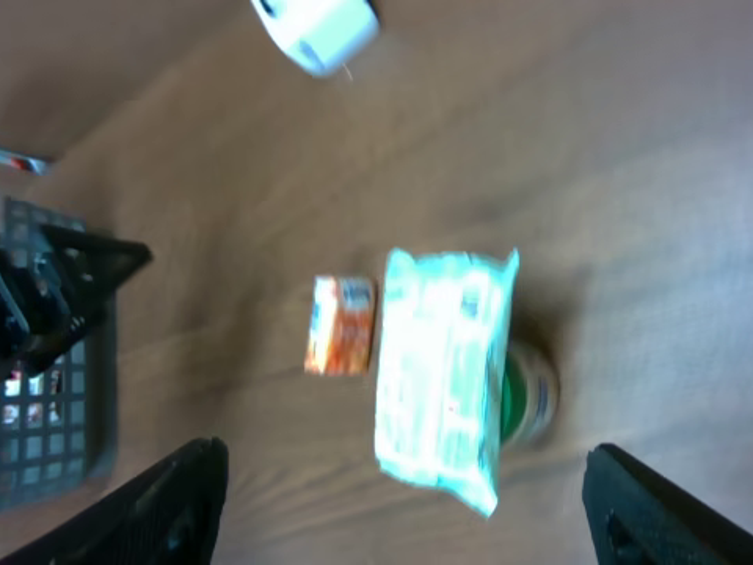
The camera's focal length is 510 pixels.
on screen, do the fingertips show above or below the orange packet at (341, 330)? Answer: below
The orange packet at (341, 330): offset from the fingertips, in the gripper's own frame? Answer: left 5.5 cm, down 13.2 cm, forward 27.8 cm
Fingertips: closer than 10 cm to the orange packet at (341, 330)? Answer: nope
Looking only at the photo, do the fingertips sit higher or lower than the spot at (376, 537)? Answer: higher
